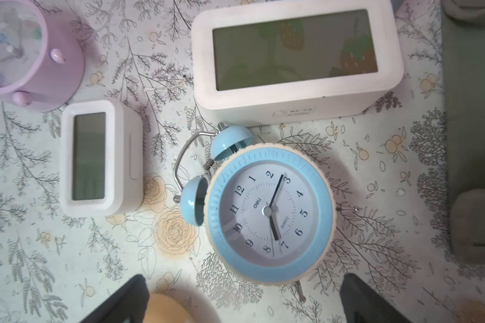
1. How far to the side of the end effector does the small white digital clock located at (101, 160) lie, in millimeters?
113 millimeters left or so.
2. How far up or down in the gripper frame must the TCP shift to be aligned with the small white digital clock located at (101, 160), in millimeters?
It's 27 millimeters up in the gripper's frame.
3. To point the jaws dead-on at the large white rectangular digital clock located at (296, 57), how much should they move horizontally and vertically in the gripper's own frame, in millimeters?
Move 34 millimeters right and 93 millimeters up.
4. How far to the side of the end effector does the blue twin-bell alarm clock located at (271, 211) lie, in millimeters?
16 millimeters right or so.
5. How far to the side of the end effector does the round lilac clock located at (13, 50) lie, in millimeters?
201 millimeters left or so.
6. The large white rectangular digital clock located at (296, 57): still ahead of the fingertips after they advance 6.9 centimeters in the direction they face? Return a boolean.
true
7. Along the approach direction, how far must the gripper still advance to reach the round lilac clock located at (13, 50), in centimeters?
13.5 centimeters or so.
